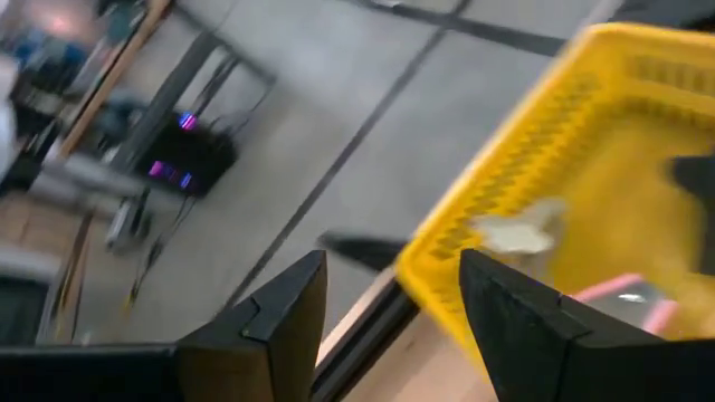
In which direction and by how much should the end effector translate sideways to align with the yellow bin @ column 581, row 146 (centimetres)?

That's 10.9 cm to the right.

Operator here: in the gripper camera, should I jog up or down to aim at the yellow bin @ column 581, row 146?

Up, as the camera sees it.

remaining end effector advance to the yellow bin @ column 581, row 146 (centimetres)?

Around 10.1 cm to go.

